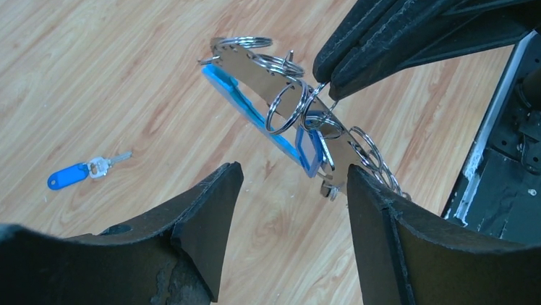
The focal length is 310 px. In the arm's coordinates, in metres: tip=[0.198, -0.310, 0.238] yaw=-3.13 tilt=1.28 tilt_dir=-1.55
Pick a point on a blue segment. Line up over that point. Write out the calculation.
Blue segment: pixel (71, 174)
Spot straight below the gripper: (294, 225)
Gap right in the image ≈ -0.269 m
Gap up in the image ≈ 0.053 m
Image right, in the arm's axes = (cos(yaw), sin(yaw)) = (cos(-3.13), sin(-3.13)) = (-1.000, -0.012)
Image up, in the arm's axes = (-sin(yaw), cos(yaw)) = (0.012, -1.000)
Move = gap right · image right + gap up · image up = -0.269 · (-1.000, -0.012) + 0.053 · (0.012, -1.000) = (0.270, -0.050) m
Goal = tip + move = (0.198, -0.310) + (0.270, -0.050) = (0.468, -0.360) m
Length of the move = √(0.270² + (-0.050)²) = 0.275 m
Already lined up (within 0.02 m)? 0.275 ≥ 0.02, so no
